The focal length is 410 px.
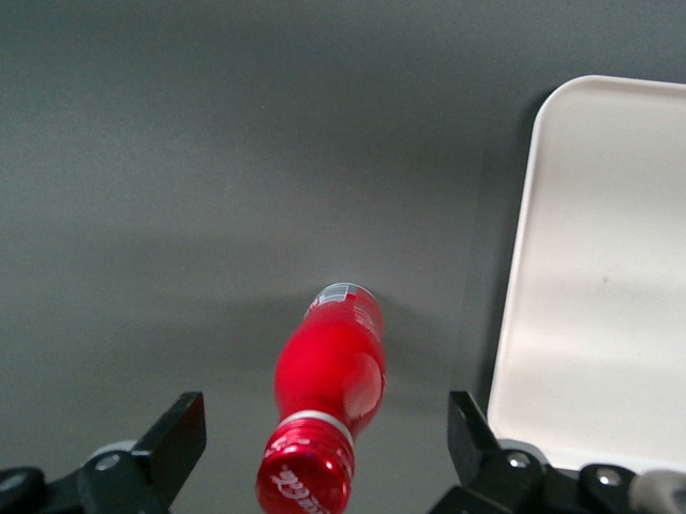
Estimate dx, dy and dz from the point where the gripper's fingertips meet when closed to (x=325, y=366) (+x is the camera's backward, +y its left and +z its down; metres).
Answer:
(-0.003, -0.001, -0.012)

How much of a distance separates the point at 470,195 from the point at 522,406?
156mm

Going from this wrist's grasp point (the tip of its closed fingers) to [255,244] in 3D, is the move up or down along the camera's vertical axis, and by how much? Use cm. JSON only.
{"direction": "up", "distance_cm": 6.2}

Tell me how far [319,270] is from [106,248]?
0.500ft

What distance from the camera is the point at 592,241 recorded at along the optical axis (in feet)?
0.923

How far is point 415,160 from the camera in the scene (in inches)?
11.01

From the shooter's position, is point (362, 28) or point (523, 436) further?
point (523, 436)

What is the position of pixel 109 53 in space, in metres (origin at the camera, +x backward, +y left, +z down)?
(-0.277, 0.161, -0.139)

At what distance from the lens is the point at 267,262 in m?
0.289

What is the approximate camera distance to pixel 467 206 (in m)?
0.282

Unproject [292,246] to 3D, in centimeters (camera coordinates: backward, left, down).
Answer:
(-28.8, 3.9, -0.8)

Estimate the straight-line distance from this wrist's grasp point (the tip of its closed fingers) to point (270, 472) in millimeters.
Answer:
42

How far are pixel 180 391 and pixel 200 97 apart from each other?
0.686ft

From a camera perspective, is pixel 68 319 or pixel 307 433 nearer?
pixel 307 433

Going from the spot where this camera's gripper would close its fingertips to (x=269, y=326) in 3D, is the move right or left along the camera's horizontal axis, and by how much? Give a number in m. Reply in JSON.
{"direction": "left", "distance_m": 0.046}

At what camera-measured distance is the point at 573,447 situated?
296 mm

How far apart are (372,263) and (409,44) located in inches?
5.86

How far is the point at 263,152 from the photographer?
0.924ft

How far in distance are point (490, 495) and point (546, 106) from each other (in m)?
0.262

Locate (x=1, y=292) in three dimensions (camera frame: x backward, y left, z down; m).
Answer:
(-0.296, 0.251, 0.026)

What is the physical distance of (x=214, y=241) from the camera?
28.9 cm

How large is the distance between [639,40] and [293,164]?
0.242 metres

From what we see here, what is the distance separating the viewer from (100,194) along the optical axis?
11.30 inches

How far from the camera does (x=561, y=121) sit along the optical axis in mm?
274

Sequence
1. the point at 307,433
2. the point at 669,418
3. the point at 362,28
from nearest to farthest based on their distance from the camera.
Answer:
the point at 307,433
the point at 362,28
the point at 669,418

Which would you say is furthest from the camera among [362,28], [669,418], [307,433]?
[669,418]

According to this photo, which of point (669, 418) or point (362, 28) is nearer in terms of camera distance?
point (362, 28)
